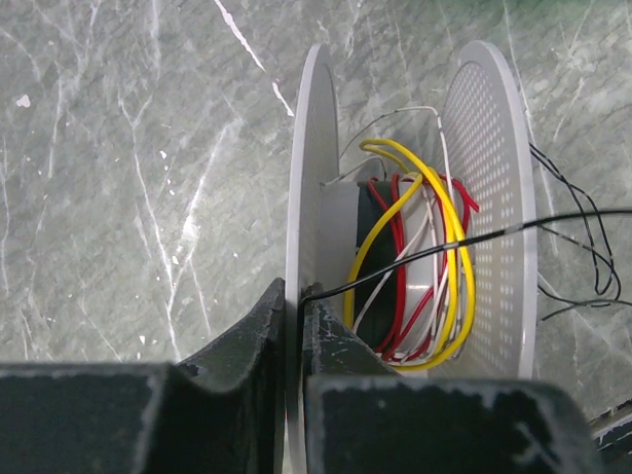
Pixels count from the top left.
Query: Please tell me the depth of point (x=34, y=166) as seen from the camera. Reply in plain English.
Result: About 36.5 cm from the camera.
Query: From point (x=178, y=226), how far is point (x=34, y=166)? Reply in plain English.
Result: That's roughly 13.9 cm.
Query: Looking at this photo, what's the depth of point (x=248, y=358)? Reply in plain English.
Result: Approximately 8.4 cm.
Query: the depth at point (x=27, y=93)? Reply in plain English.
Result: That's 36.8 cm.
